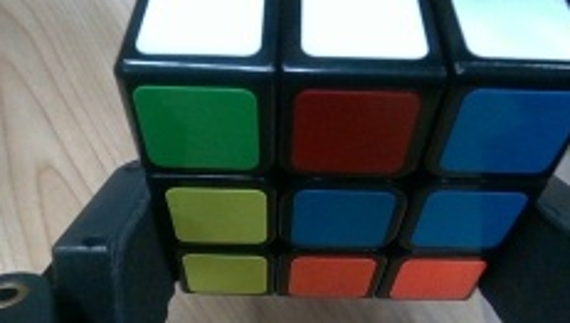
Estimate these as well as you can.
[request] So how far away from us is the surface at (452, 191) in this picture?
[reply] About 71 mm
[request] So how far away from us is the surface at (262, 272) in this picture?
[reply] About 87 mm
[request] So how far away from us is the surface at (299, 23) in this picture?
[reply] About 61 mm
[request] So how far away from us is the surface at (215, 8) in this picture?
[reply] About 62 mm
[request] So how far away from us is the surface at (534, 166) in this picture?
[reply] About 67 mm
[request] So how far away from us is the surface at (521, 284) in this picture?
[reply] About 79 mm
